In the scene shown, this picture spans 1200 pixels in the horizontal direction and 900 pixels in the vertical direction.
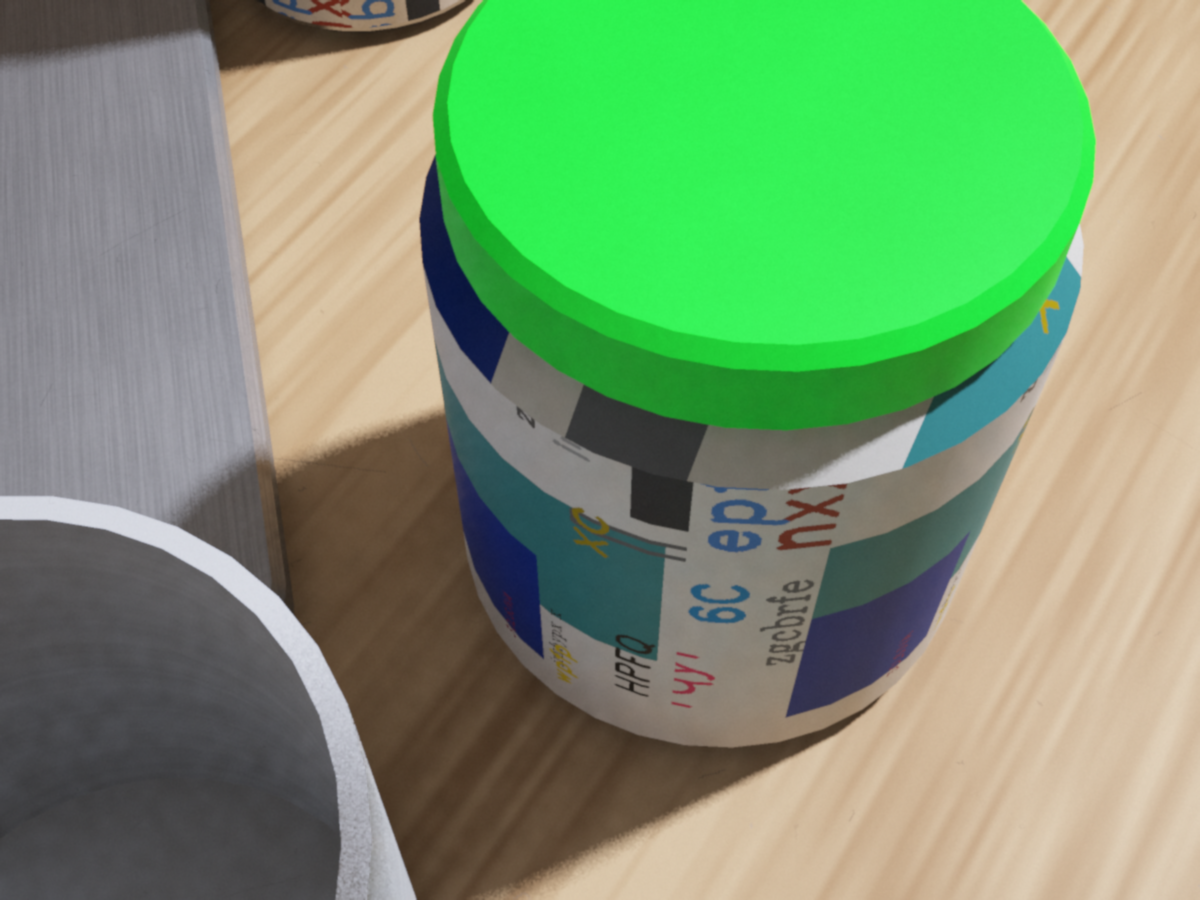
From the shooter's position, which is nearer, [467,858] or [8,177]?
[467,858]

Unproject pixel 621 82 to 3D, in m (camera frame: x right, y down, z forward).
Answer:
(0.003, -0.044, 0.175)

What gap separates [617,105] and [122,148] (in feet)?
0.52

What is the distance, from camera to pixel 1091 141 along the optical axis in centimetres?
17.1

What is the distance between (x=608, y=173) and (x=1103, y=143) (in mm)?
184

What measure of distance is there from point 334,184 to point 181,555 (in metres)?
0.16

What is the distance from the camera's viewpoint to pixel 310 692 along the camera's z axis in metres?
0.15

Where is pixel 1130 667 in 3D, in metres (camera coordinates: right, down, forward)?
(0.089, 0.036, 0.245)

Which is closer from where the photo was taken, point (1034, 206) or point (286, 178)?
point (1034, 206)

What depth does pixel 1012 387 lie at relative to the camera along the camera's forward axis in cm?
17.3

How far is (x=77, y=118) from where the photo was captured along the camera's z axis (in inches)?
11.80

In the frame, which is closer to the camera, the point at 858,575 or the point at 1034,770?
the point at 858,575

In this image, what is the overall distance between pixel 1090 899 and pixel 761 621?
0.251ft

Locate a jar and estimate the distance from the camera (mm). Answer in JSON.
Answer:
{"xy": [743, 333], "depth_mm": 154}

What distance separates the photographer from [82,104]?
0.991ft

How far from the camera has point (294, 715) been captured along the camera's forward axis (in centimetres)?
18.2

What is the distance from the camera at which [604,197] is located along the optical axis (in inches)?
6.47

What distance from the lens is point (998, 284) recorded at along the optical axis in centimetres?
15.8
